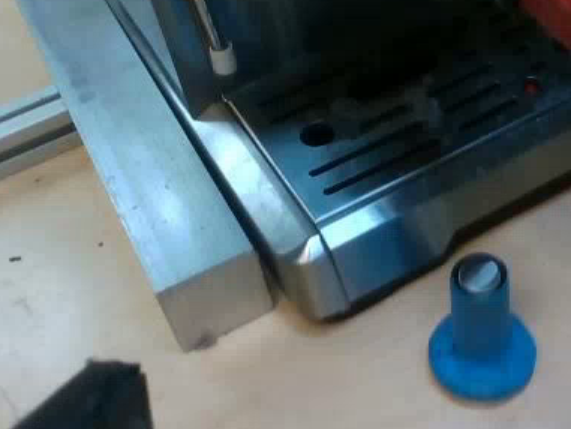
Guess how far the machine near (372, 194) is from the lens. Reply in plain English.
Roughly 0.439m.

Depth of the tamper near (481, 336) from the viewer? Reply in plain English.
That's 0.392m.

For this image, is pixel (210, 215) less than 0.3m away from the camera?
no

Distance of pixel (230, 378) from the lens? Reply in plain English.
Depth: 0.451m.

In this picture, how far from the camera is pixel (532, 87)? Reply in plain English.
That's 0.470m.

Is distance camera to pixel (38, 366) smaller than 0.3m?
no

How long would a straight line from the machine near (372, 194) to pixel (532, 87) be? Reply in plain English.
0.110m

